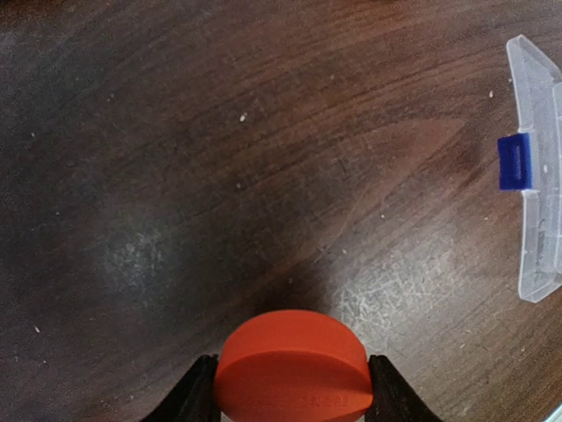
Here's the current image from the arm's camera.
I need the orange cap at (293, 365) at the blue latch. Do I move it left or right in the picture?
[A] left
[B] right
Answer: B
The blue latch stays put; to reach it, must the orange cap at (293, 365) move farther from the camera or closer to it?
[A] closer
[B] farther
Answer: B
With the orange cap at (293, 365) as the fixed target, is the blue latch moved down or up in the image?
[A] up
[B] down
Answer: B
